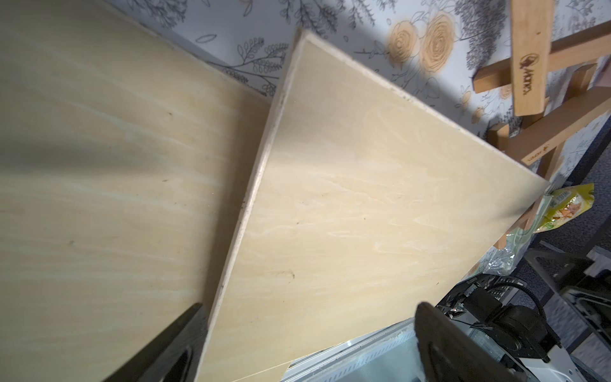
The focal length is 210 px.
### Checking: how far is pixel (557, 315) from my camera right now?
62.1 cm

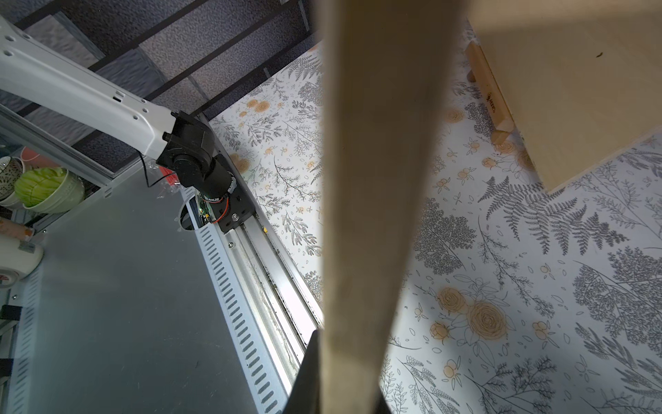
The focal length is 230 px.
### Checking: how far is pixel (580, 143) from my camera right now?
25.2 cm

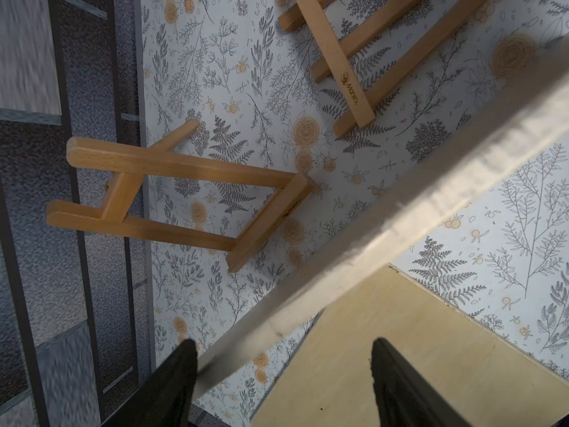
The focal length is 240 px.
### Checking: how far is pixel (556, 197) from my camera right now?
26.8 cm

